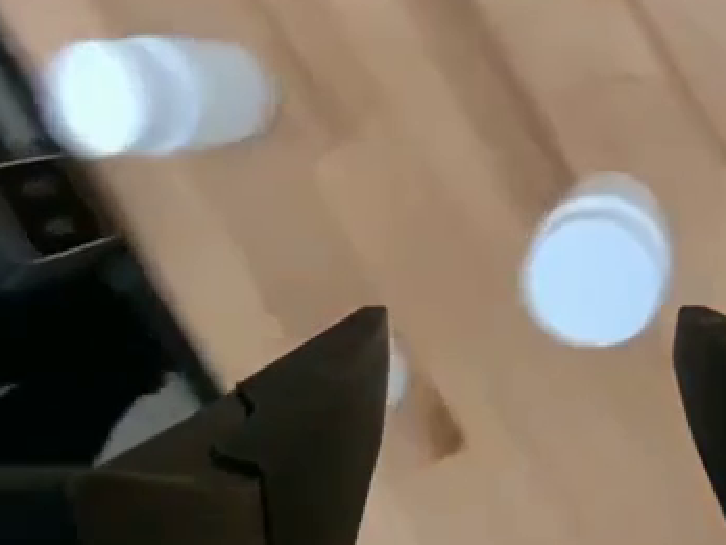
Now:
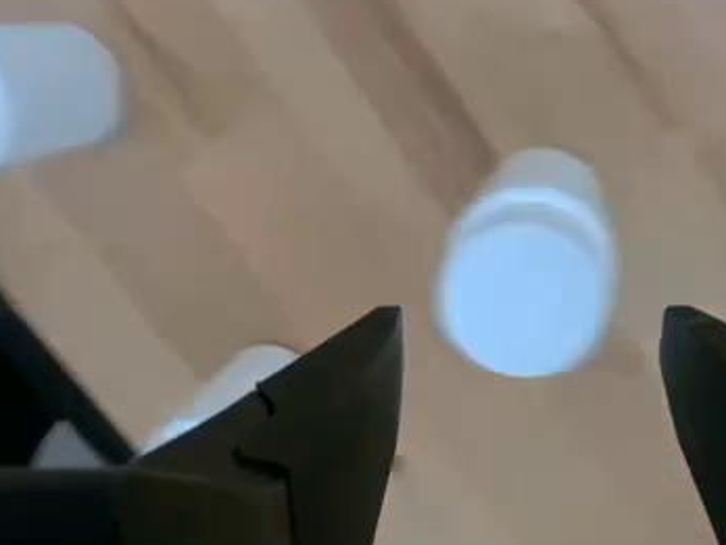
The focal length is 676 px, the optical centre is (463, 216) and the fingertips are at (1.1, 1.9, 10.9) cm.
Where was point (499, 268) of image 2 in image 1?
[578, 254]
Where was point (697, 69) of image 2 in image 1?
out of view
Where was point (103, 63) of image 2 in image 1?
[257, 76]
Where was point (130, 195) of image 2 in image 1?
[265, 186]
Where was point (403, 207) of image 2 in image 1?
[493, 214]
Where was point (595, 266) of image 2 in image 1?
[654, 262]
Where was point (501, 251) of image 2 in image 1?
[579, 240]
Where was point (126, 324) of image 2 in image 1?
[244, 296]
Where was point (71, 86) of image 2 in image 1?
[235, 91]
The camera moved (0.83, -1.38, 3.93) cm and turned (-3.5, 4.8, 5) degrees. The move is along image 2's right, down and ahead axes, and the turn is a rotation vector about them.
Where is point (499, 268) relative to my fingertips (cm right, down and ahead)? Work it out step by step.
Match in image 1: (578, 254)
Lens distortion: small
With the camera's turn undone = (578, 254) rotated by (3.5, -4.8, -5) degrees = (521, 205)
Parallax in y = 205 - 268 = -63 px
Pixels from centre = 205 - 216 = -11 px
Depth = (focal length * move down - pixels from centre * move ahead) / parallax = (676 * (-1.38) - (-11) * 3.93) / (-63) = (-932.88 - (-43.23)) / (-63) = -889.65 / (-63) = 14.1 cm
Right of the camera = (x - centre x) * depth / focal length = (499 - 463) * 14.1 / 676 = 0.8 cm
Down from the camera = (y - centre y) * depth / focal length = (268 - 216) * 14.1 / 676 = 1.1 cm
From the fingertips = (right, down, depth) - fingertips = (0.8, 1.1, 14.1) - (1.1, 1.9, 10.9) = (-0.3, -0.8, 3.2) cm
Would the fingertips close on that exact spot? no
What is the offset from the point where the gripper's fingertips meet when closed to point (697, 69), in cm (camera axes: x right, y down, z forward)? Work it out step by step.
Match in image 1: out of view, so can't triangulate
Estimated depth: about 19.3 cm
Right of the camera = (x - centre x) * depth / focal length = (697 - 463) * 19.3 / 676 = 6.7 cm
Down from the camera = (y - centre y) * depth / focal length = (69 - 216) * 19.3 / 676 = -4.2 cm
From the fingertips = (right, down, depth) - fingertips = (6.7, -4.2, 19.3) - (1.1, 1.9, 10.9) = (5.6, -6.1, 8.4) cm
Would the fingertips close on that exact spot? no
